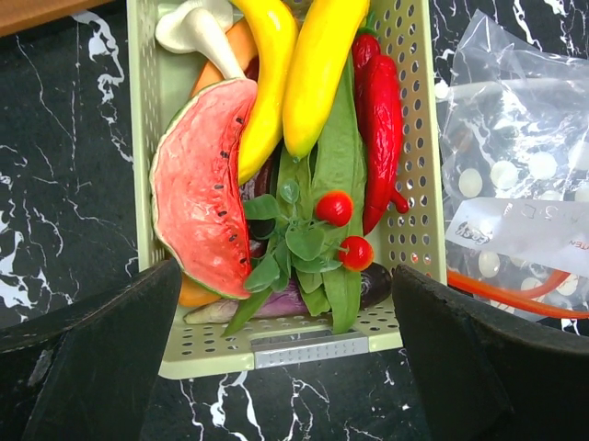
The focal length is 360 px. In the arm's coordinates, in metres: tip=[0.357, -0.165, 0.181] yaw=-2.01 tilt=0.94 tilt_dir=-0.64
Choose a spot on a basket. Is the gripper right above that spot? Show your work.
Basket: at (419, 184)
Spot straight below the gripper: (246, 256)
Offset right in the image ≈ 0.134 m
Offset up in the image ≈ 0.055 m
Image right, in the arm's axes = (cos(yaw), sin(yaw)) = (cos(-2.01), sin(-2.01)) = (-0.425, -0.905)
Image up, in the arm's axes = (-sin(yaw), cos(yaw)) = (0.905, -0.425)
Move = offset right × image right + offset up × image up = 0.134 × (-0.425, -0.905) + 0.055 × (0.905, -0.425) = (-0.007, -0.145) m
New position = tip + move = (0.357, -0.165) + (-0.007, -0.145) = (0.350, -0.310) m
Length of the move = √((-0.007)² + (-0.145)²) = 0.145 m
Lined up (within 0.02 m)? 0.145 ≥ 0.02, so no
